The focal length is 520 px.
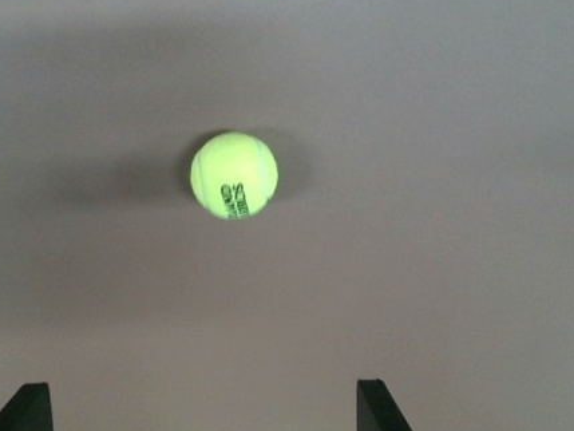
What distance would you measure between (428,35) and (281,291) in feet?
0.844

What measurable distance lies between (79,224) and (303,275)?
211 mm

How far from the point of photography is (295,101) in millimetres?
421

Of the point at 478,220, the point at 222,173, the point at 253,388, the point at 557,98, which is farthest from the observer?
the point at 253,388

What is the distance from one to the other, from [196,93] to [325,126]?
0.110 meters

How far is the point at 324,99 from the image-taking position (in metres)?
0.423

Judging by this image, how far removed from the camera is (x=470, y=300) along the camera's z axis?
0.517 metres

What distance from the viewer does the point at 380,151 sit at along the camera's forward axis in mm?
446

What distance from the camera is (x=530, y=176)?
1.525ft

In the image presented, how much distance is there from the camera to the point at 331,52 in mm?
407

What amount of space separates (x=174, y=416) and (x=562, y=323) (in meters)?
0.410

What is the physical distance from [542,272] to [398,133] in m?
0.203

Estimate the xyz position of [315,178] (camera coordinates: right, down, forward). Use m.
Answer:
(0.023, -0.032, 0.452)

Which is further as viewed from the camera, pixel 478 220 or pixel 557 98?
pixel 478 220

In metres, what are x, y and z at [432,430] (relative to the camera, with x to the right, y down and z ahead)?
(0.159, 0.236, 0.591)

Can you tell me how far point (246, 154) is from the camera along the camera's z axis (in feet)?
1.267

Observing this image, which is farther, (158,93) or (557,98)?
(557,98)

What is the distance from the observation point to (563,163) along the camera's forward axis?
0.462 meters

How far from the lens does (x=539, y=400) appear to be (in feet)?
1.905

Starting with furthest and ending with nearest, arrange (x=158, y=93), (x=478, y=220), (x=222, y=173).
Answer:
1. (x=478, y=220)
2. (x=158, y=93)
3. (x=222, y=173)

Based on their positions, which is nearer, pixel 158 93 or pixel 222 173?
pixel 222 173

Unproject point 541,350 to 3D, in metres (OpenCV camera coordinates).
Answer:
(0.256, 0.136, 0.550)

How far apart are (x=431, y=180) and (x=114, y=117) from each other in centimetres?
27.5
